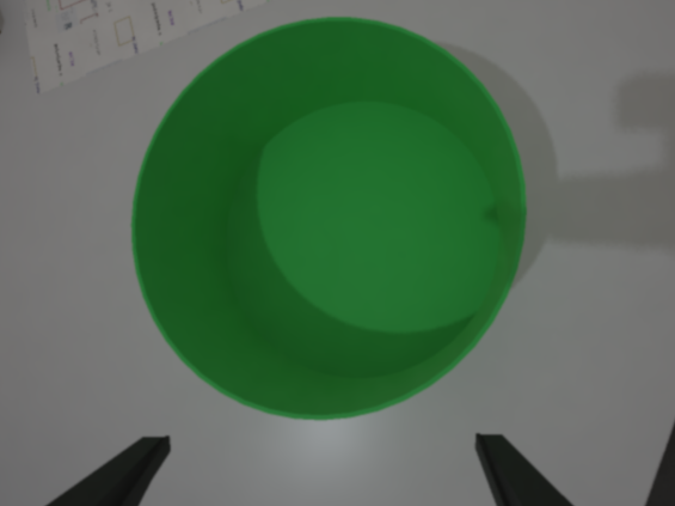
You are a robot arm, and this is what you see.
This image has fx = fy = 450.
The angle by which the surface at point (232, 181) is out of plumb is 1°.
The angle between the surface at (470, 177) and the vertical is 90°.
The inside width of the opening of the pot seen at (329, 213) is 249 mm.
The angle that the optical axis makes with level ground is 74°.
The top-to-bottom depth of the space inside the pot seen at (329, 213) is 124 mm.
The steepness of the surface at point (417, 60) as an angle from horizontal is 90°.
